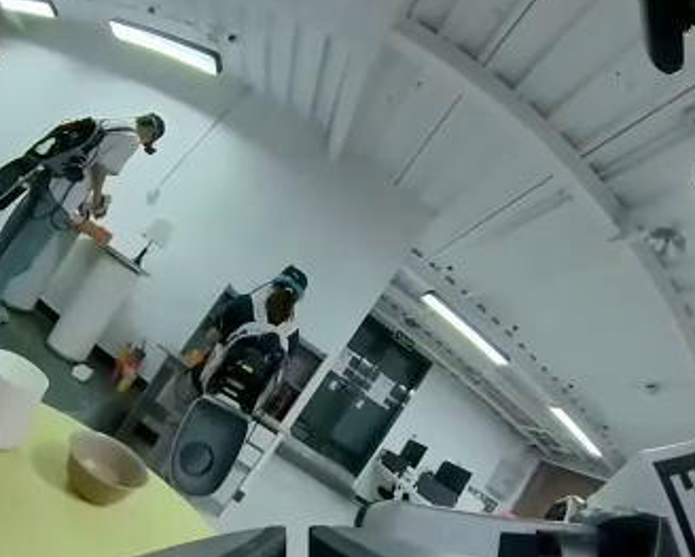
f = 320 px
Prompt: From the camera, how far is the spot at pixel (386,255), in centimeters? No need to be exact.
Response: I'd estimate 257 centimeters.

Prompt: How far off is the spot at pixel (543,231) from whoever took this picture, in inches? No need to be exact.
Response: 87 inches, roughly.

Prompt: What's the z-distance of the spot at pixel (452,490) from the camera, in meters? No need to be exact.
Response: I'd say 2.72 meters.

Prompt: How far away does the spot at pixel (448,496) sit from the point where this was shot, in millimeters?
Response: Close to 2660 millimeters.

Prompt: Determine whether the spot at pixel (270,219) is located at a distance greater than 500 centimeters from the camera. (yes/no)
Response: no

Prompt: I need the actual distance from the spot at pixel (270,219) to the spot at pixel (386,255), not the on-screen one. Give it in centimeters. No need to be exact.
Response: Straight line: 92 centimeters.

